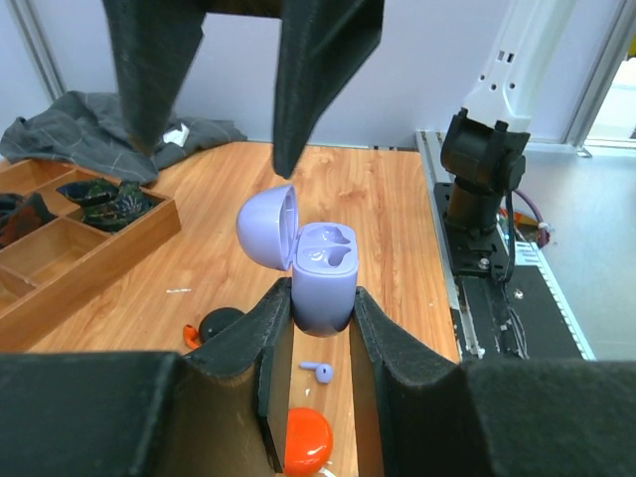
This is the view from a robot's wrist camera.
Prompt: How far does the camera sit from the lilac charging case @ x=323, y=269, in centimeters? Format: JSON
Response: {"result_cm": 11.2}

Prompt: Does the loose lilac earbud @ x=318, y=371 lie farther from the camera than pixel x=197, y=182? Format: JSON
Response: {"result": false}

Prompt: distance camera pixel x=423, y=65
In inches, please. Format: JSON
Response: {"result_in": 27.4}

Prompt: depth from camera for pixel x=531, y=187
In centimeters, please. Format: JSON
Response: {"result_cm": 61.1}

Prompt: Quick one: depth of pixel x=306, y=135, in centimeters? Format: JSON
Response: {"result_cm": 12.7}

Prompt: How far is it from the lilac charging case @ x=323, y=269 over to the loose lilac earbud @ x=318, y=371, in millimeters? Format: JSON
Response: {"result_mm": 252}

